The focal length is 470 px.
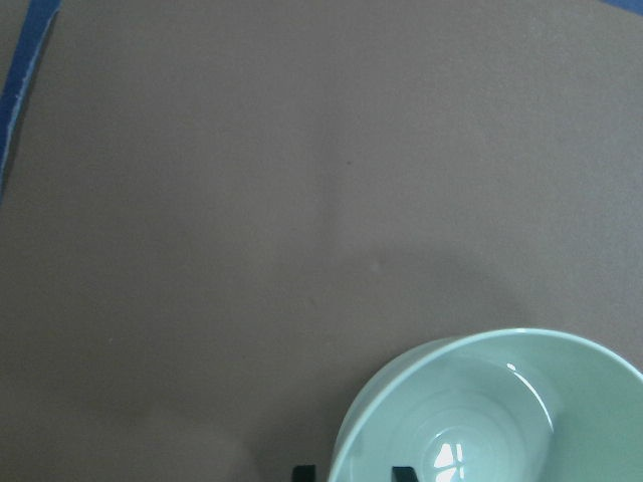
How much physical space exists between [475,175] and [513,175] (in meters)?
0.016

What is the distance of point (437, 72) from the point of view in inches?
7.21

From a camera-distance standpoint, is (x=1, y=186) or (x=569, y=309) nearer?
(x=1, y=186)

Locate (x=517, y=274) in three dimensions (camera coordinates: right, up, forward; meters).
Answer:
(0.078, -0.012, 0.187)

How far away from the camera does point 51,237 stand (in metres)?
0.164

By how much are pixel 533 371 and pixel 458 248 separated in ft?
0.177

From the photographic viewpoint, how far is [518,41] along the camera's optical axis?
0.616ft

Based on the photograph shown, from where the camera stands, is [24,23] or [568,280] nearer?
[24,23]

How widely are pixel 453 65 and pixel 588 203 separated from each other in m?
0.079

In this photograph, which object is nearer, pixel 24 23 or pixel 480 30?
pixel 24 23

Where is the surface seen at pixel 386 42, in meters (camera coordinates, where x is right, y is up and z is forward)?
(0.025, 0.078, 0.181)

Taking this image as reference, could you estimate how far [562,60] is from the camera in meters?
0.190

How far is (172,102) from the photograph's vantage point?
0.558 feet

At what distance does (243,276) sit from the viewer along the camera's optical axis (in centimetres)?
17.3

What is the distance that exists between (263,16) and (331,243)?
0.089 metres

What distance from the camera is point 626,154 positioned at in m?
0.194

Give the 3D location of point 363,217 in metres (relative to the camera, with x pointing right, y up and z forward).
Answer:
(0.016, 0.010, 0.179)

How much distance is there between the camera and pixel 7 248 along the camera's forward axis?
16.2 cm

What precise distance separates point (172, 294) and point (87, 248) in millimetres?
34

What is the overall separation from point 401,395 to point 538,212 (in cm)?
9.1

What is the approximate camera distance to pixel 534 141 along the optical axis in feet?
0.618
